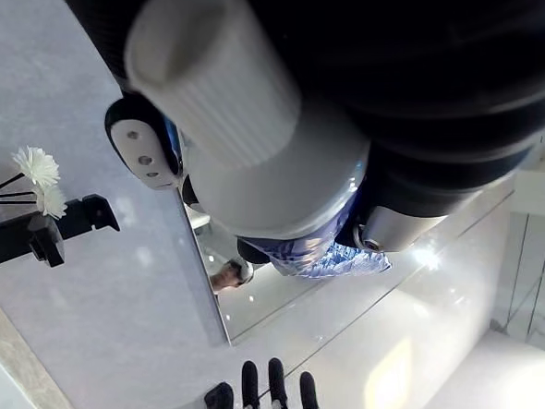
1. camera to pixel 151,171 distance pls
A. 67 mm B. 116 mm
B
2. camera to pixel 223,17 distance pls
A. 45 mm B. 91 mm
A
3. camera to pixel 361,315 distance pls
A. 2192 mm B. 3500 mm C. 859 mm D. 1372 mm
C
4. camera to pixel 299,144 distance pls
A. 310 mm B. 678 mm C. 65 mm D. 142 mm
C
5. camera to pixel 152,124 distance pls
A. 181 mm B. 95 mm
B
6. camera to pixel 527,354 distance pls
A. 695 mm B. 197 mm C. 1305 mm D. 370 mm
C
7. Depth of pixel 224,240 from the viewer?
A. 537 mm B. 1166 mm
A
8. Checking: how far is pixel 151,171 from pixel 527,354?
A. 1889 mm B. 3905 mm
A
